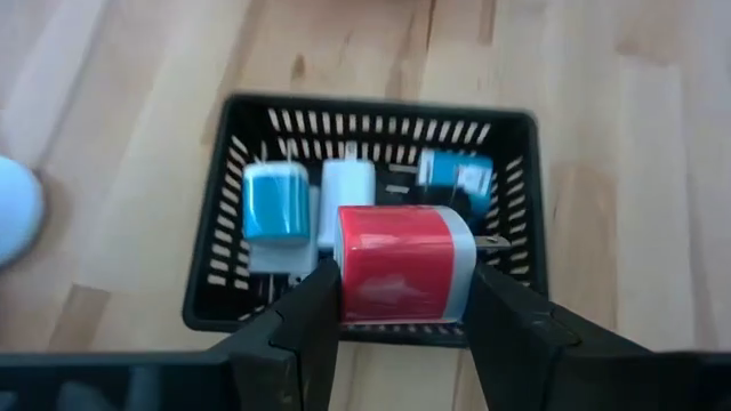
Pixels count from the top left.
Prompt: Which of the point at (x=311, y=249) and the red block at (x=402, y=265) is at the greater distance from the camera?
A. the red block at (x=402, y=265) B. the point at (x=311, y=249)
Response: B

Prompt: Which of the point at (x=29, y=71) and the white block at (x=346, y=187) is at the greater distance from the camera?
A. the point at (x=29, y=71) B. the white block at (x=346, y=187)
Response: A

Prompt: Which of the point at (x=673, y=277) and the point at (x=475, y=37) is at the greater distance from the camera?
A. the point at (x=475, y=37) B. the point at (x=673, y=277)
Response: A

